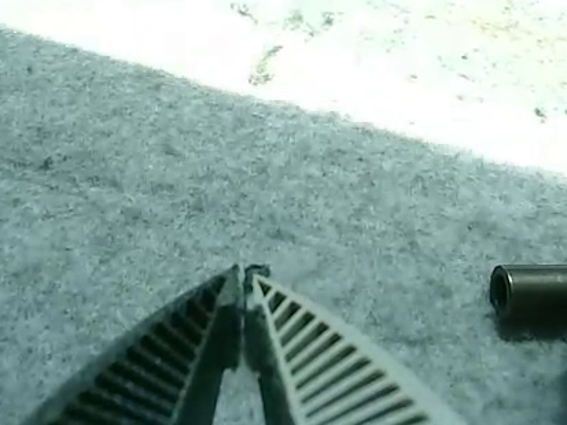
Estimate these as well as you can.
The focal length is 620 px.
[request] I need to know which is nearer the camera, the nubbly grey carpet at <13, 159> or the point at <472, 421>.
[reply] the point at <472, 421>
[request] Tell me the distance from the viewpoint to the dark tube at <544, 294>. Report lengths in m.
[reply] 0.198 m
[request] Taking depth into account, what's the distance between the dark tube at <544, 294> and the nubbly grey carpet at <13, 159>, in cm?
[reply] 19.6 cm
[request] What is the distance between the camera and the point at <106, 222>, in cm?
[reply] 22.3 cm
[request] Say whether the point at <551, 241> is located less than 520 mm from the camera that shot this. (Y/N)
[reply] Y
